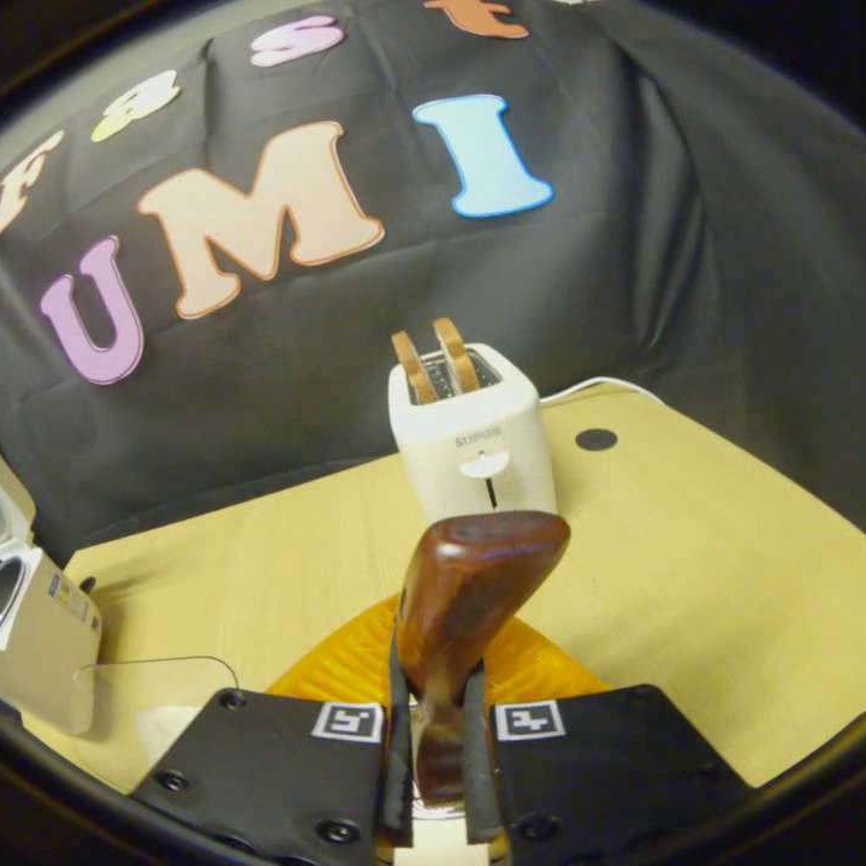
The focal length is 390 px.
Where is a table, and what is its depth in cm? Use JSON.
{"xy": [725, 577], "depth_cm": 24.6}
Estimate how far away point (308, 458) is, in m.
0.704
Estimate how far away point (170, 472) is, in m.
0.650
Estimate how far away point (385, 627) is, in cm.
11.0
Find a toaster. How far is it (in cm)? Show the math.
Pixel: (473, 433)
Edges: (400, 449), (540, 422)
Apparent span = √((540 − 400)² + (449 − 422)²) = 143 px
Physical span ≈ 11.4 cm
Depth = focal length × physical span ÷ apparent span = 390 × 11.4 ÷ 143 = 31.1 cm
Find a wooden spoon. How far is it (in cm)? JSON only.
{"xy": [467, 577], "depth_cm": 7.0}
